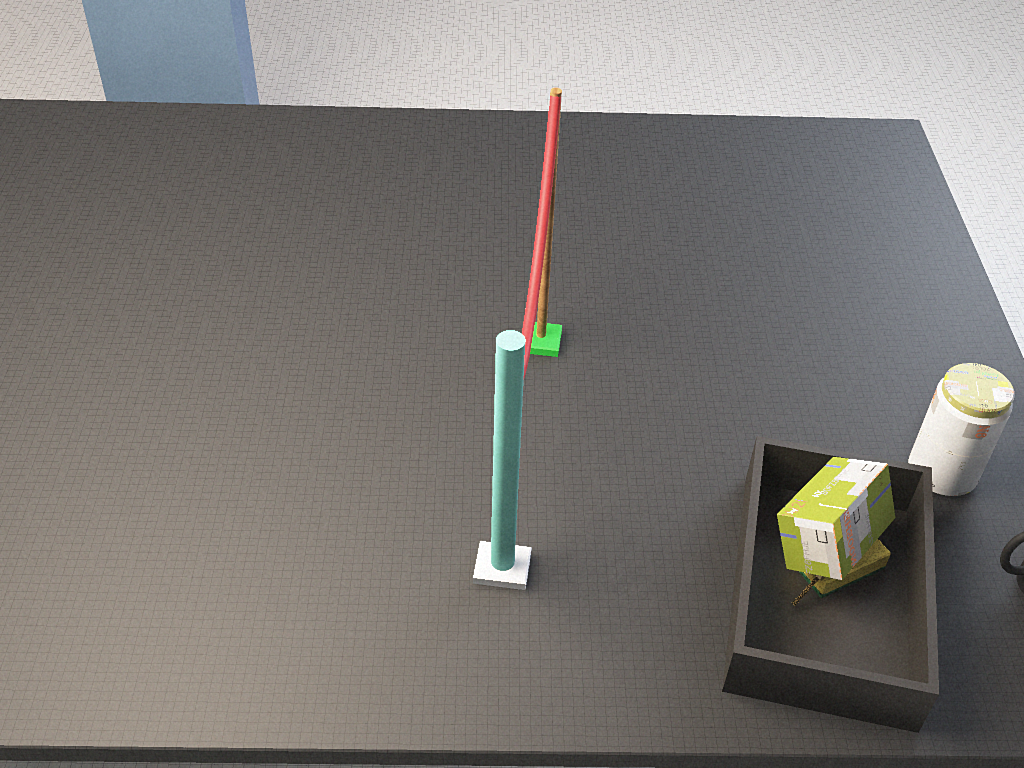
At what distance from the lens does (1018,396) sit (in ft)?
5.110

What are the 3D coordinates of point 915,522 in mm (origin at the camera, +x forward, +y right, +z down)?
(1354, 458, 157)

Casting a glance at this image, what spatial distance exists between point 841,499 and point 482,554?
0.396 meters

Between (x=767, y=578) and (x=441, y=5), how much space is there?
2.833 m

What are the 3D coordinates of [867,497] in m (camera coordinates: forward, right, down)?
(1.287, 0.384, 0.123)

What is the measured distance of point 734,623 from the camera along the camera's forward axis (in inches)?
48.63

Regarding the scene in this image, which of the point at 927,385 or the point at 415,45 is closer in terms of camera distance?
the point at 927,385

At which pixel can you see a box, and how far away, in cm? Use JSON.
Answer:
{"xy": [836, 517], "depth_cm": 124.2}

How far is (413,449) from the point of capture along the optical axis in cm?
146.4

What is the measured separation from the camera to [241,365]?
5.114ft

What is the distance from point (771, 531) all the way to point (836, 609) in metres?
0.120

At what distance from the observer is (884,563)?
4.396ft

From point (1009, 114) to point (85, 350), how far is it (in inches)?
109.45

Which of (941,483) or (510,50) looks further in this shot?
(510,50)

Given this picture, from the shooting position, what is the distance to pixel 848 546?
126.3 centimetres

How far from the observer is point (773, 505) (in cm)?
141.3

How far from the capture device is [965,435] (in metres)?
1.355

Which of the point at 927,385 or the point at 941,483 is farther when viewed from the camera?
the point at 927,385
